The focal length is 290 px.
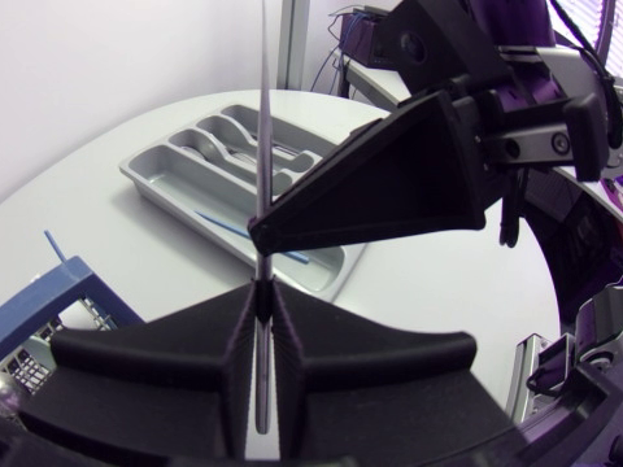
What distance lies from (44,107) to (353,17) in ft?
3.768

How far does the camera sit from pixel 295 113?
660mm

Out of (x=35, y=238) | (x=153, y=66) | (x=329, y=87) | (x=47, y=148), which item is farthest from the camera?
(x=329, y=87)

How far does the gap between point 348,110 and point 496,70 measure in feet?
2.159

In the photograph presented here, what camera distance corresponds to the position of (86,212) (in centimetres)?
36.4

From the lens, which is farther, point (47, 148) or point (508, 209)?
point (47, 148)

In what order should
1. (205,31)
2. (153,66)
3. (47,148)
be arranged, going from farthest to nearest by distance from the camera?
1. (205,31)
2. (153,66)
3. (47,148)

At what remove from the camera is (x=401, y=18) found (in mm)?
107

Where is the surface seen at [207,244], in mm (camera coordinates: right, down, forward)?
(-136, 16, 369)

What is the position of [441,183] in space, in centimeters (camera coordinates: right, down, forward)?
(4.5, -1.6, 9.3)

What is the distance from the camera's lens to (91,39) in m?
0.376

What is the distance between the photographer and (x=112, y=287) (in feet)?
0.976

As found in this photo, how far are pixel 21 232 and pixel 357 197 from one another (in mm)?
526

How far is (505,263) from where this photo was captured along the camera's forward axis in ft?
1.402

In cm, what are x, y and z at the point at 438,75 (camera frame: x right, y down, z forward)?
(6.2, -7.0, 11.4)

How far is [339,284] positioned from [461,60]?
0.261m

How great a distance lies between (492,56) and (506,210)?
0.288 feet

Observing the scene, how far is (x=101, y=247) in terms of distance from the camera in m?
0.331

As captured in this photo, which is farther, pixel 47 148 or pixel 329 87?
pixel 329 87

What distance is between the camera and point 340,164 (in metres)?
0.093

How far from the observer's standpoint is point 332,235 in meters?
0.102

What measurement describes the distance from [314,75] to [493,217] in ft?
3.505

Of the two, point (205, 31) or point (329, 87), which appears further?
point (329, 87)
